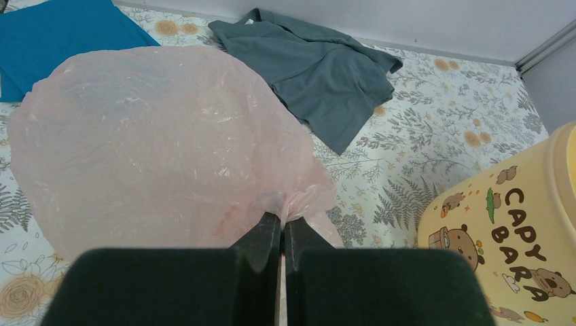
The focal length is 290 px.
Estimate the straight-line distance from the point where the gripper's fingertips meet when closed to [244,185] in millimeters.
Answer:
44

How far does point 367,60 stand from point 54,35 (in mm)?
515

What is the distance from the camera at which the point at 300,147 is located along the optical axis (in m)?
0.173

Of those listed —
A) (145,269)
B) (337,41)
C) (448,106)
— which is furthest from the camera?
(448,106)

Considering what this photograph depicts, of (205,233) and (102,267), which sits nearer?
(102,267)

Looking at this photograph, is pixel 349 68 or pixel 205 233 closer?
pixel 205 233

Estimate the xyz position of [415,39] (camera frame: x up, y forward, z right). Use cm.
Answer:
(30.1, 68.9, 30.0)

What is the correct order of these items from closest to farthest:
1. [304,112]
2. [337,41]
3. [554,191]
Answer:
[554,191], [304,112], [337,41]

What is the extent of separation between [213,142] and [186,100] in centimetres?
3.6

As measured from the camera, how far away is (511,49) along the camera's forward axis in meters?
0.755

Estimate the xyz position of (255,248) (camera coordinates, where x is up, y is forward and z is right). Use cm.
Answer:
(-2.4, 8.4, -1.0)

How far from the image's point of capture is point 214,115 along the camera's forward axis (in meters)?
0.197

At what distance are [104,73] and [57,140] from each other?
0.174 feet

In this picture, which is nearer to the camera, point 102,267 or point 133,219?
point 102,267

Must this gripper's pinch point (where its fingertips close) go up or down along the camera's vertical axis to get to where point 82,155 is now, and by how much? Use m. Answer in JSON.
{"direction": "up", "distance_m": 0.025}

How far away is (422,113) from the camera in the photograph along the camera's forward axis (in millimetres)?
606

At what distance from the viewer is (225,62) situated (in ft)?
0.687

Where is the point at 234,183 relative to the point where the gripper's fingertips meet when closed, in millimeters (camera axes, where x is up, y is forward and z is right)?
(8, 37, -33)

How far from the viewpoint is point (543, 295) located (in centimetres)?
29.1

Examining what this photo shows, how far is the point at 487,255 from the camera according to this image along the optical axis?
336mm

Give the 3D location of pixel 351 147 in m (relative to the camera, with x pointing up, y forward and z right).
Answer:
(0.034, 0.521, 0.111)

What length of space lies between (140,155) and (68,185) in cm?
4.5

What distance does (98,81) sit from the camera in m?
0.192

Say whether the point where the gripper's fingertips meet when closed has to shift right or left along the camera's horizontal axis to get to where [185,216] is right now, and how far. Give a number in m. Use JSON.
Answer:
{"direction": "left", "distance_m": 0.064}

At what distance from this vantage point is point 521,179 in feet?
1.023

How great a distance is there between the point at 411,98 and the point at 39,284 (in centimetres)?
67.3

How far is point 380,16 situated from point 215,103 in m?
0.560
